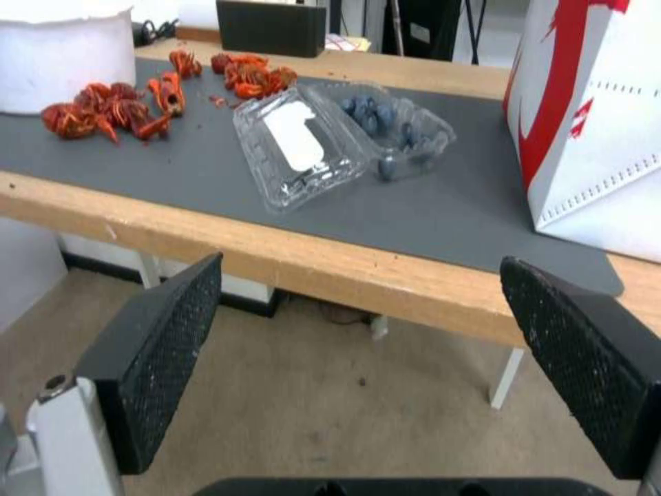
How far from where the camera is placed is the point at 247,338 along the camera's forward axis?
1.21 metres

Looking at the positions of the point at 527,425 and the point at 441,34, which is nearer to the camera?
the point at 527,425

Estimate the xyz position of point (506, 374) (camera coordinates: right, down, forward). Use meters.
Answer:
(0.533, 0.285, 1.021)

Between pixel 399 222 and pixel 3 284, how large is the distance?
149.4 cm

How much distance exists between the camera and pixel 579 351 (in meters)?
0.08

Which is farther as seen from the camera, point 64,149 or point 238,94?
point 238,94

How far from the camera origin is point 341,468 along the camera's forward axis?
3.066ft

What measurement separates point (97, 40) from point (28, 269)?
117.0 centimetres

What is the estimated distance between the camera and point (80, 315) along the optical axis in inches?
50.29

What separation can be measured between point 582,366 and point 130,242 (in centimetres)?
32.0

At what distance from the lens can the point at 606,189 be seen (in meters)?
0.25

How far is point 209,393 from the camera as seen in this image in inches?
41.90

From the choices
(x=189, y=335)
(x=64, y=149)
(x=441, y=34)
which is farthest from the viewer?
(x=441, y=34)

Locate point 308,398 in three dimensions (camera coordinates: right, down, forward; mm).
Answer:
(-76, 354, 1066)

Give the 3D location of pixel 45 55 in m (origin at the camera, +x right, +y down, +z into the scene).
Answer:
(-0.351, -0.179, 0.403)

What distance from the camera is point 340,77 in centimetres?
62.9

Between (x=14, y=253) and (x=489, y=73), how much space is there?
1563 mm

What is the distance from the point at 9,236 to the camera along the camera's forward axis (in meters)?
1.15

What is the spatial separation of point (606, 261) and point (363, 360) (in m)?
0.95

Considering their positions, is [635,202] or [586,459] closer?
[635,202]

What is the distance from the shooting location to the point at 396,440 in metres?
0.99

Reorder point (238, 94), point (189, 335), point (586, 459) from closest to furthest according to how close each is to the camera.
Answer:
point (189, 335) → point (238, 94) → point (586, 459)

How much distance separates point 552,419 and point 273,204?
45.14 inches
